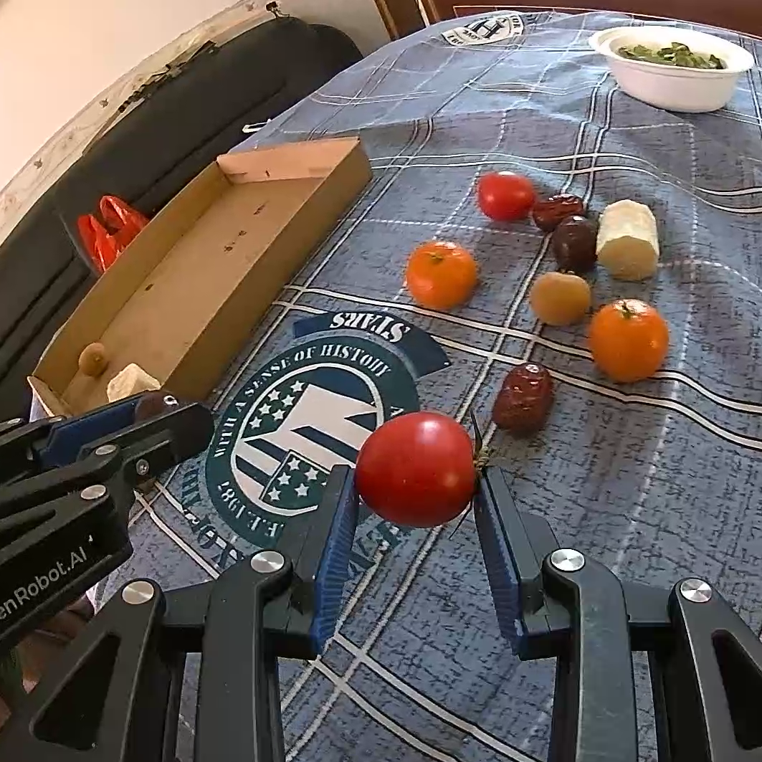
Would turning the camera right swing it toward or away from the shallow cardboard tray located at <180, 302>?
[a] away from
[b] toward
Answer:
a
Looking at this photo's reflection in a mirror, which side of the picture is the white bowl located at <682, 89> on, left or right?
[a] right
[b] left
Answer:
b
